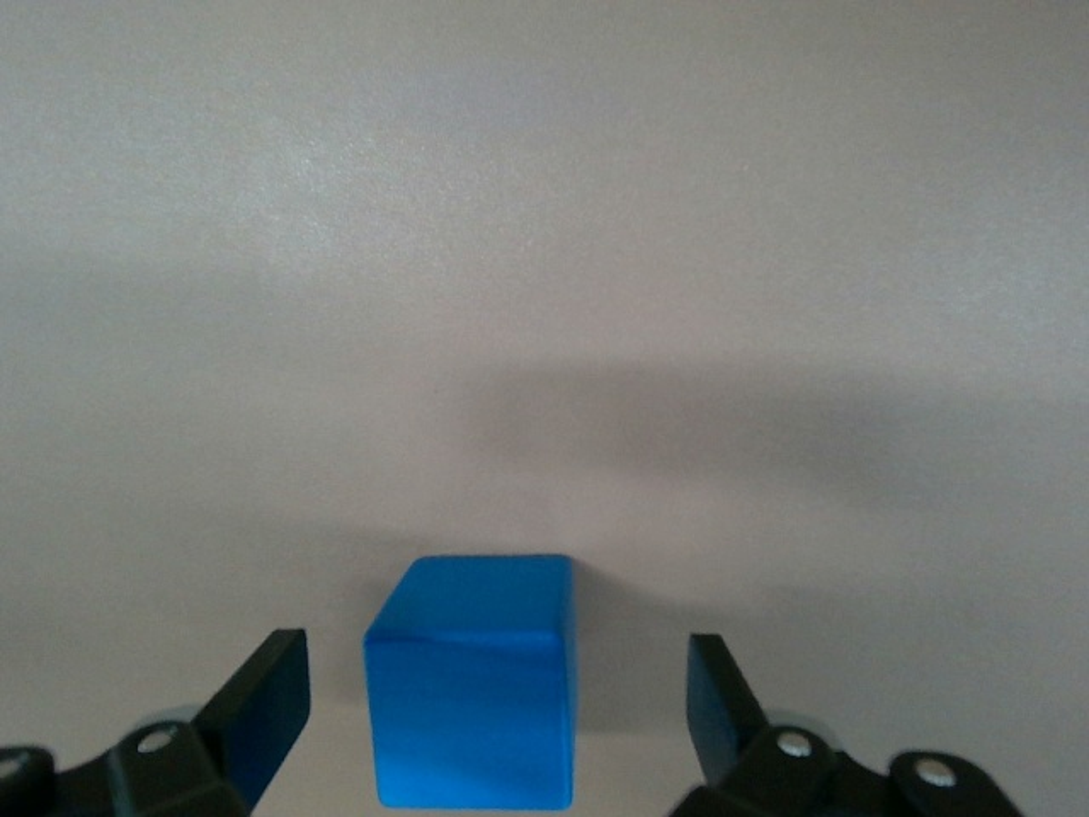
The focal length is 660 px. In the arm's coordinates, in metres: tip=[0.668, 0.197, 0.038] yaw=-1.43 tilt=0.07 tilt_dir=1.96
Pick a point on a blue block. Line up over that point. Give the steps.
Blue block: at (470, 642)
Going straight down, the gripper lands at: (505, 650)
Offset right in the picture ≈ -0.007 m
Offset up in the picture ≈ 0.006 m
Picture right, in the arm's axes = (cos(yaw), sin(yaw)) = (cos(-1.43), sin(-1.43)) = (0.140, -0.990)
Picture up, in the arm's axes = (-sin(yaw), cos(yaw)) = (0.990, 0.140)
Move = offset right × picture right + offset up × picture up = -0.007 × (0.140, -0.990) + 0.006 × (0.990, 0.140) = (0.005, 0.008) m
New position = tip + move = (0.668, 0.197) + (0.005, 0.008) = (0.673, 0.205) m
Distance to move = √(0.005² + 0.008²) = 0.009 m
Lined up before the move (within 0.02 m)? 0.009 < 0.02, so yes
